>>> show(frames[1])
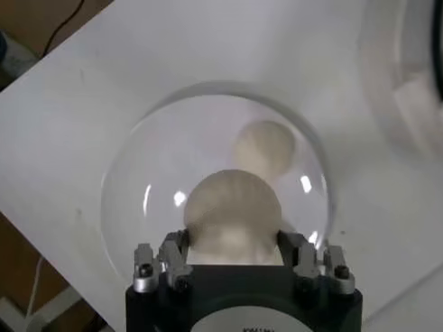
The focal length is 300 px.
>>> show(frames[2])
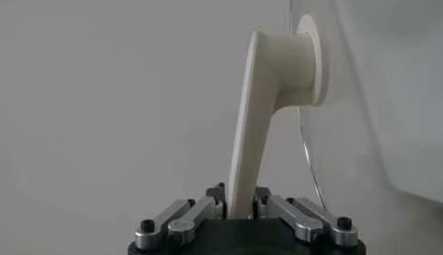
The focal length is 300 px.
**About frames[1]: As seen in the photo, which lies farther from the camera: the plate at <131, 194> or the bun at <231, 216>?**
I'd go with the plate.

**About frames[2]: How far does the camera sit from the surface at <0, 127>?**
Close to 51.3 cm.

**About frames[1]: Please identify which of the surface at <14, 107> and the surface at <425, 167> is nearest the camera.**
Should be the surface at <14, 107>.

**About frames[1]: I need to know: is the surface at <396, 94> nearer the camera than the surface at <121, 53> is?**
yes

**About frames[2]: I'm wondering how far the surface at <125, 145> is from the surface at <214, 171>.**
About 16.0 cm apart.

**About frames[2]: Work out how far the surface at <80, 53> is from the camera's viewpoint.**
Maybe 52.0 cm.

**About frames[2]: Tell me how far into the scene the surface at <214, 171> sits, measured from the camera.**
Roughly 51.5 cm.

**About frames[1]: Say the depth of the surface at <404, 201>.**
Depth: 45.4 cm.

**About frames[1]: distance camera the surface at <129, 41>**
It's about 38.4 cm away.

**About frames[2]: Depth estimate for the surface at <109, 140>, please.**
I'd say 51.5 cm.

